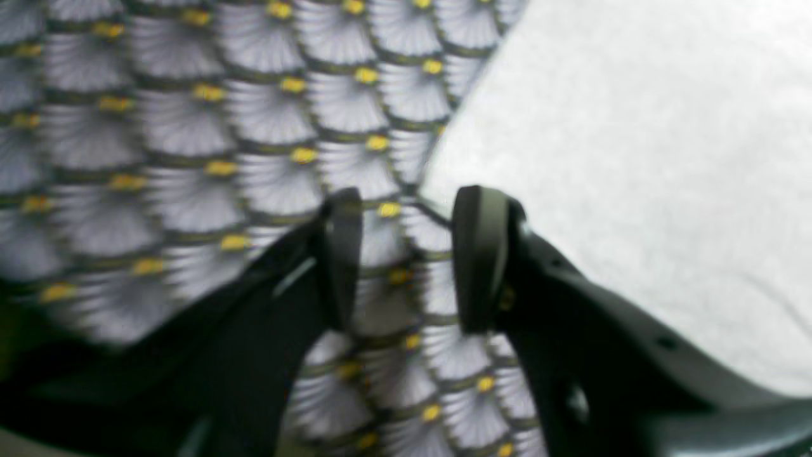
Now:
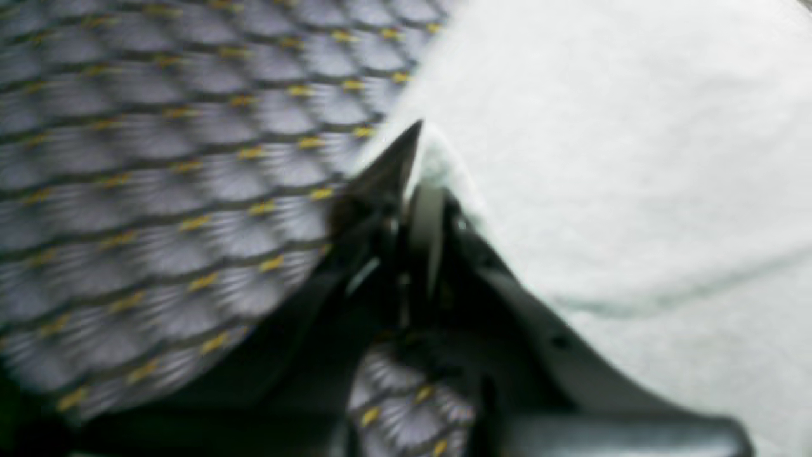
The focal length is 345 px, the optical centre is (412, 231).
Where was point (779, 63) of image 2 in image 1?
out of view
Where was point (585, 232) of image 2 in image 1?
[660, 154]
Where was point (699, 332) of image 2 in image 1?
[767, 281]
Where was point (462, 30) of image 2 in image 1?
out of view
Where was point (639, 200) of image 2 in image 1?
[723, 123]
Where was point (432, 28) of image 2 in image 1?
out of view
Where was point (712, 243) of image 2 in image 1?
[795, 182]
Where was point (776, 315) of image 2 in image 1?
out of view
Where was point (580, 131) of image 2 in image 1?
[666, 29]
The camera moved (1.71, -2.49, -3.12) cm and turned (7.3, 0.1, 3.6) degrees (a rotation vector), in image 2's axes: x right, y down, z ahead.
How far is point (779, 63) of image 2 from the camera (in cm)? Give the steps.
Same point in image 1: out of view, so can't triangulate
Estimated depth ≈ 26.9 cm
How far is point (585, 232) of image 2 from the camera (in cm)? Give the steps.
Same point in image 1: (660, 154)
Lens distortion: small
Without the rotation = (660, 154) rotated by (-7.3, -0.1, -3.6) degrees = (650, 184)
Parallax in x = 650 − 585 = 65 px
Pixels from centre = 650 − 412 = 238 px
Depth = (focal length × move right − pixels from centre × move ahead) / parallax = (345 × 1.71 − 238 × (-3.12)) / 65 = (589.95 − (-742.56)) / 65 = 1332.51 / 65 = 20.5 cm
